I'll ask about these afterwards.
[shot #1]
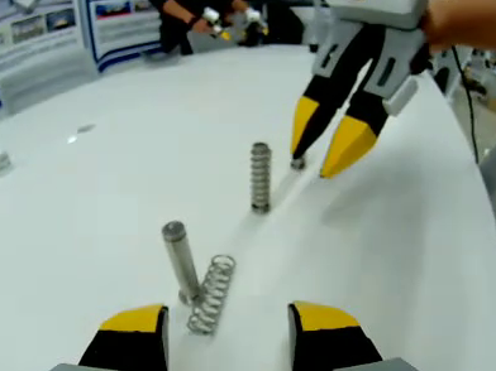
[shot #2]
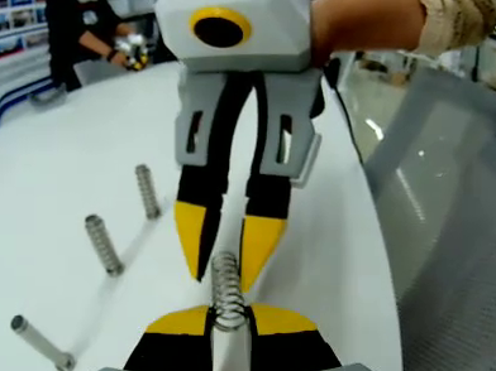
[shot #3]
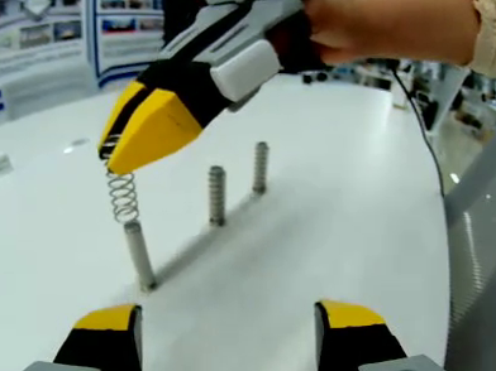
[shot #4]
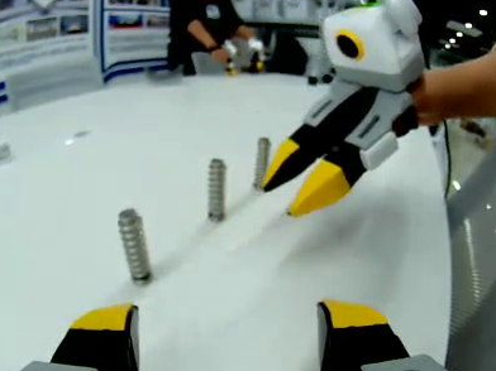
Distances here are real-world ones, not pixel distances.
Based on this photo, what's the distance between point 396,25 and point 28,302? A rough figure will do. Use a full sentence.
Taking depth into account, point 396,25 and point 28,302 are 34 cm apart.
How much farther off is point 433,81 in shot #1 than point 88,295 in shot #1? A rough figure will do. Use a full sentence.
Subtracting the depth of point 88,295 in shot #1 from that of point 433,81 in shot #1 gives 62 cm.
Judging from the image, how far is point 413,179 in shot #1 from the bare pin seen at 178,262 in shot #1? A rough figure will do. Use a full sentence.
The actual distance between point 413,179 in shot #1 and the bare pin seen at 178,262 in shot #1 is close to 25 cm.
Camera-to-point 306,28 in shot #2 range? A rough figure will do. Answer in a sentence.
The distance between the camera and point 306,28 in shot #2 comes out to 11 cm.
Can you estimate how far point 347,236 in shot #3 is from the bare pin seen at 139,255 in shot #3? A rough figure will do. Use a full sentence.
A straight line from the bare pin seen at 139,255 in shot #3 to point 347,236 in shot #3 would be 18 cm long.
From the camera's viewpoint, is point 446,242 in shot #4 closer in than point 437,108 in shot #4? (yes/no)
no
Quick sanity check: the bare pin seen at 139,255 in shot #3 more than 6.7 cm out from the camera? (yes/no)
yes
